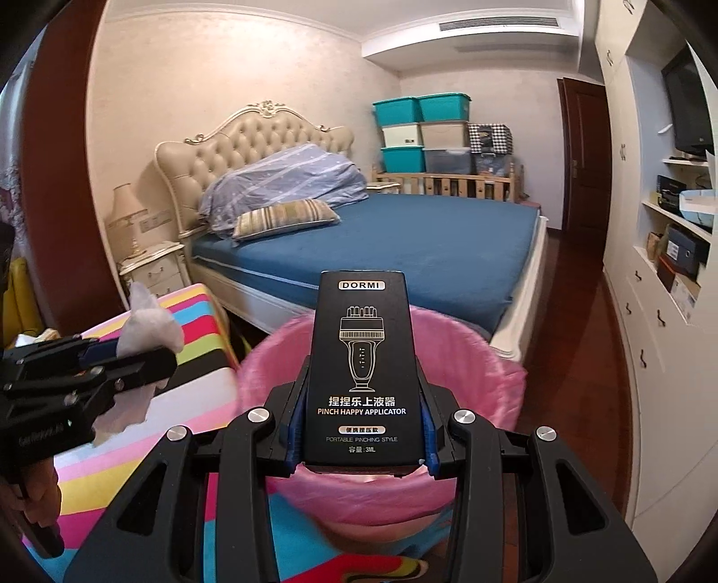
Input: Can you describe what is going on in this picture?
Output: A gripper holds a small black product box above a bin lined with a pink bag in a bedroom. Behind it is a bed with a blue sheet and a tufted cream headboard, with stacked storage boxes beyond it. A striped multicoloured cloth is at the left, and white cabinets and shelves line the right side.
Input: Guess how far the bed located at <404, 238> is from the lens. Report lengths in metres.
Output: That's 1.062 meters.
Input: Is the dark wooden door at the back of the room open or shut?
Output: The door appears to be shut.
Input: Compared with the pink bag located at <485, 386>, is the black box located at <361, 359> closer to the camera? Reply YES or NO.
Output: YES
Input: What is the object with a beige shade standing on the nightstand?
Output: It is a table lamp.
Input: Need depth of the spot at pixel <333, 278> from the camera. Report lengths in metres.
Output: It's 0.113 meters away.
